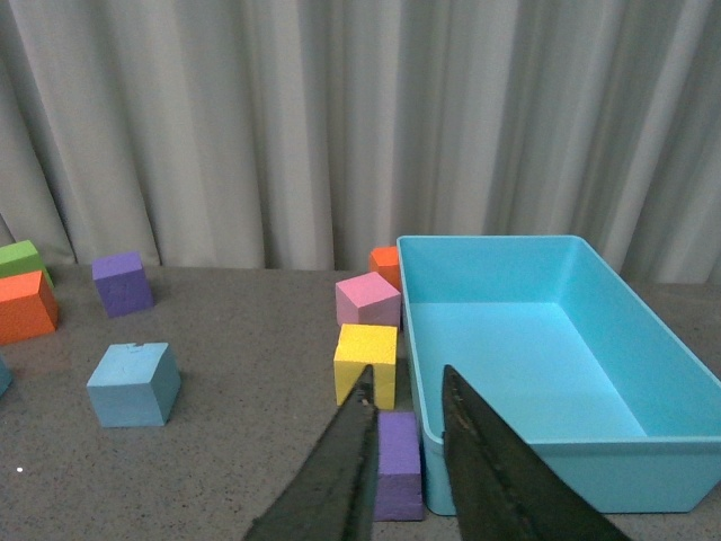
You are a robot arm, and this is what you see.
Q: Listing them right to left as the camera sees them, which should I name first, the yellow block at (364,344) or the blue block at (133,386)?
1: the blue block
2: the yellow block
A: 2
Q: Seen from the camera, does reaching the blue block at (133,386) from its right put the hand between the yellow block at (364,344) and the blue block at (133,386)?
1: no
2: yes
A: 2
